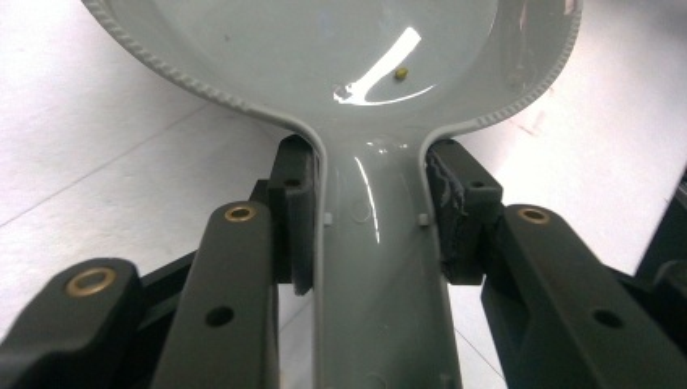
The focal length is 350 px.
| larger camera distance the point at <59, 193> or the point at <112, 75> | The point at <112, 75>. |
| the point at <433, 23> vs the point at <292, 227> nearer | The point at <292, 227>. |
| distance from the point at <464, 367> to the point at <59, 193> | 7 inches. |
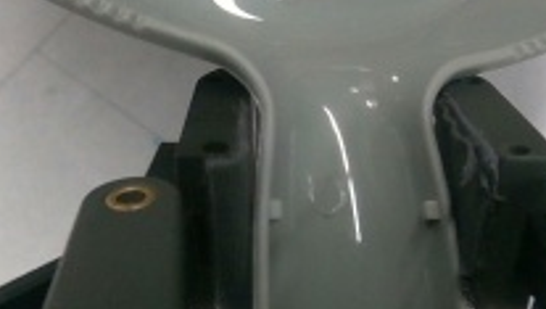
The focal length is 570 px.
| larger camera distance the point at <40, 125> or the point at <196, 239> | The point at <40, 125>. |
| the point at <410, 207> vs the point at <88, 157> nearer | The point at <410, 207>. |
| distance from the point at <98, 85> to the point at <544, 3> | 4 inches. |
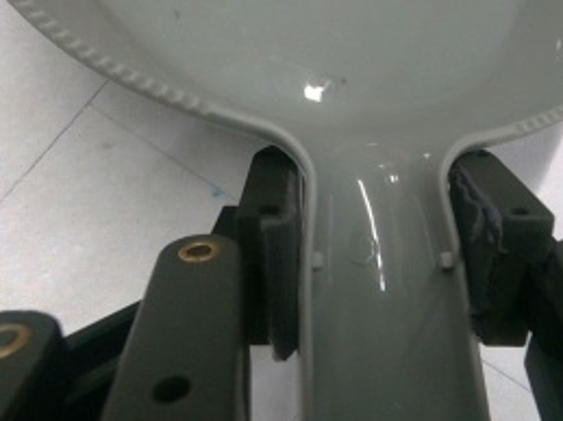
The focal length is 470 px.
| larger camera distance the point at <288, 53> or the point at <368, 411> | The point at <288, 53>. |
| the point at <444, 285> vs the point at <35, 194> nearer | The point at <444, 285>. |
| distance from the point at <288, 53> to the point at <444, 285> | 3 inches. |
